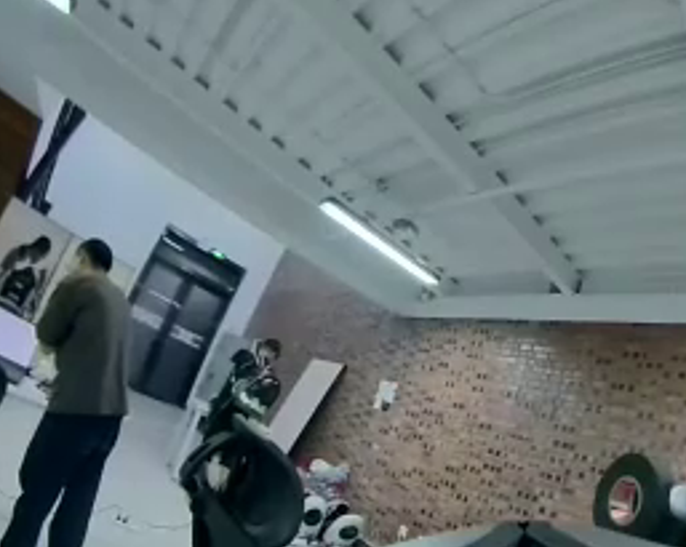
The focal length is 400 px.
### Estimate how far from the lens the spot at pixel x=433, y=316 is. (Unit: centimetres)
About 431.3 centimetres.

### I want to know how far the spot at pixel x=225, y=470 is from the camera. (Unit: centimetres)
About 71.5 centimetres.

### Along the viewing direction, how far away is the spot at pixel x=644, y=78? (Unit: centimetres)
About 138.3 centimetres.

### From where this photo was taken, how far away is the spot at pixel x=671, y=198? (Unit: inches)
About 71.0 inches.

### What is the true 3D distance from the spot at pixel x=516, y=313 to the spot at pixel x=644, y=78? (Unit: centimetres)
About 238.9 centimetres.

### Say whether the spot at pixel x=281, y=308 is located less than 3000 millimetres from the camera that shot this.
No.

